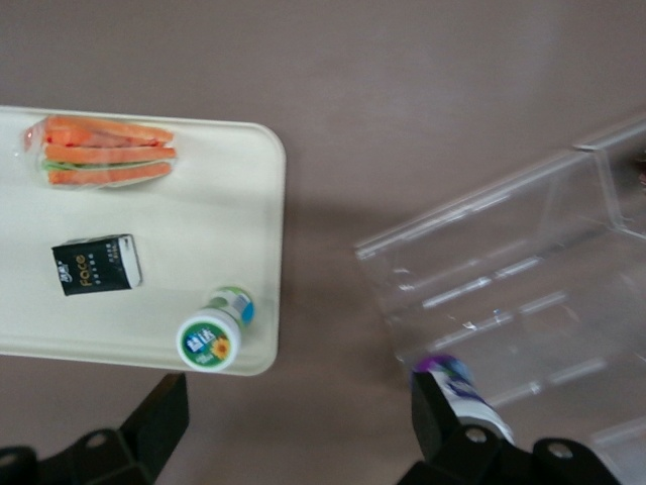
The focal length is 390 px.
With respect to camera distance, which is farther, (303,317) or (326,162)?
(303,317)

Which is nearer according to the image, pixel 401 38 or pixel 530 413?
pixel 401 38

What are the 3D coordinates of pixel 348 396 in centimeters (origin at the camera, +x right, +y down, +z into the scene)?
(2.4, 17.5, 44.3)

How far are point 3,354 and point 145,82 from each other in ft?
1.170

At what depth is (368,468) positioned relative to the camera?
18.20 inches

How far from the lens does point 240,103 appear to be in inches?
14.85

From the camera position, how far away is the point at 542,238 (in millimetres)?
393

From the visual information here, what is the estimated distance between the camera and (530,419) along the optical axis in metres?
0.438

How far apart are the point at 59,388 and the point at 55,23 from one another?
396 mm

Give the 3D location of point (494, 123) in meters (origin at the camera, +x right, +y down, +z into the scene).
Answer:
(0.160, -0.115, 0.372)

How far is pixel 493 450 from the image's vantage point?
0.295 ft

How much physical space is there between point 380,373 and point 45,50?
47.4cm

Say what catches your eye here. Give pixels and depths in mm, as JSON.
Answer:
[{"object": "purple-lidded bottle", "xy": [457, 385], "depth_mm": 284}]

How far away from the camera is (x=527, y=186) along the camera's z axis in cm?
38.3

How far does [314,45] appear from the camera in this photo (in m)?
0.363

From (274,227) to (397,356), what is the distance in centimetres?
19.5

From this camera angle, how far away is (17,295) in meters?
0.431

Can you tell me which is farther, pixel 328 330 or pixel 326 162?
pixel 328 330
